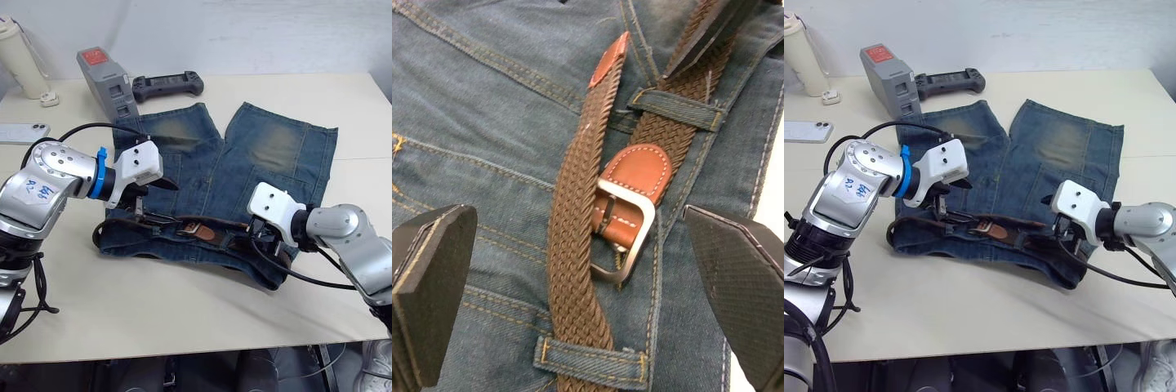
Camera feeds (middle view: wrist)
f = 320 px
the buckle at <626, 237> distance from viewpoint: 148 mm
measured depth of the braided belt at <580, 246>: 147 mm
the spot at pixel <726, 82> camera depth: 173 mm
